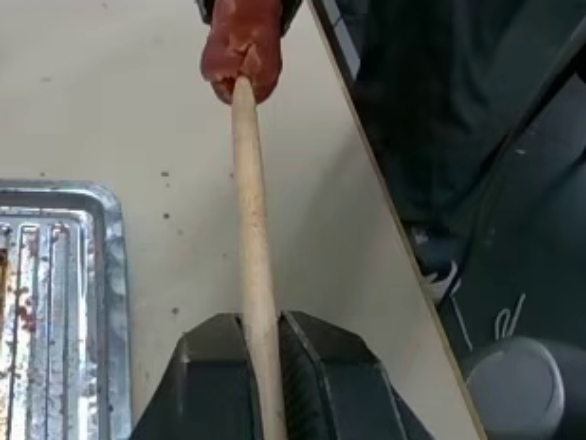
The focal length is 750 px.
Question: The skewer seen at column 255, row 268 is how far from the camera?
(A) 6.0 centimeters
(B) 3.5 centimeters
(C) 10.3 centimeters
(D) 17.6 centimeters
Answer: (C) 10.3 centimeters

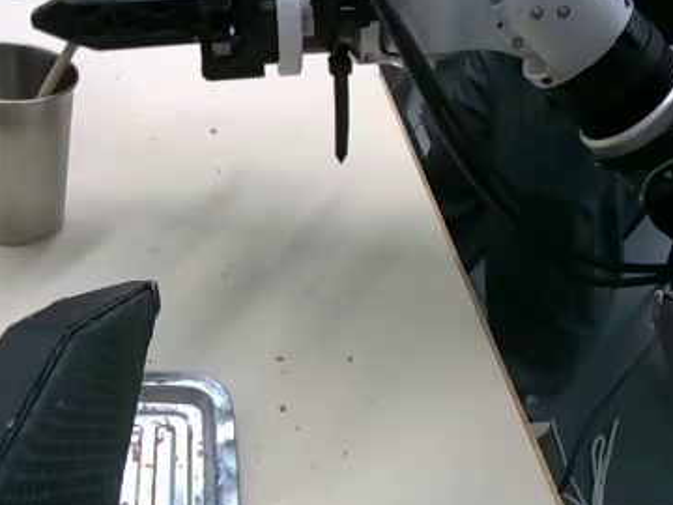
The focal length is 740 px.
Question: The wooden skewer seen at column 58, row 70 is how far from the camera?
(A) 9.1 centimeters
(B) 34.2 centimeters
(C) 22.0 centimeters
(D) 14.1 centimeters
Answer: (B) 34.2 centimeters

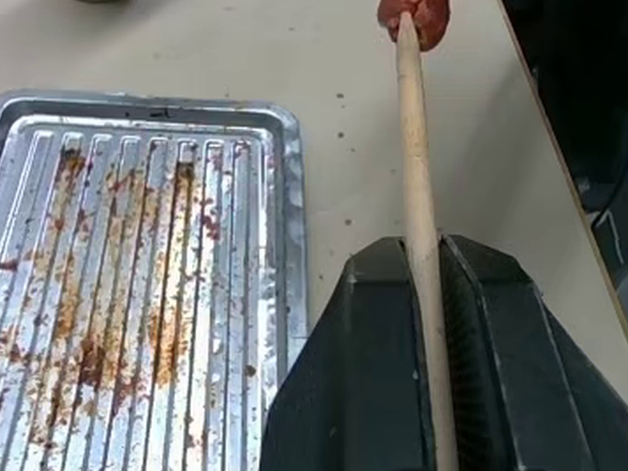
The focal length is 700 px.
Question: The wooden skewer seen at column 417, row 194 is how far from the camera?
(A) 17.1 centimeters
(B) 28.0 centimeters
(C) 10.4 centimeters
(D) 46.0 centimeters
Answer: (C) 10.4 centimeters

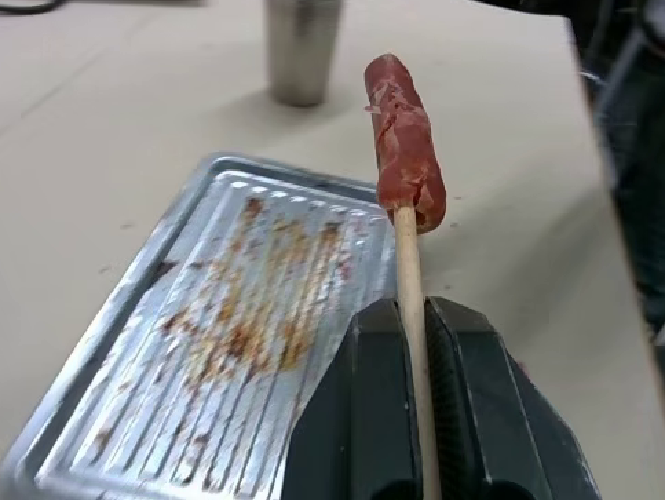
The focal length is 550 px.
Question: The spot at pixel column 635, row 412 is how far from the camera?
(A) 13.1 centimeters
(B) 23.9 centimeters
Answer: (B) 23.9 centimeters

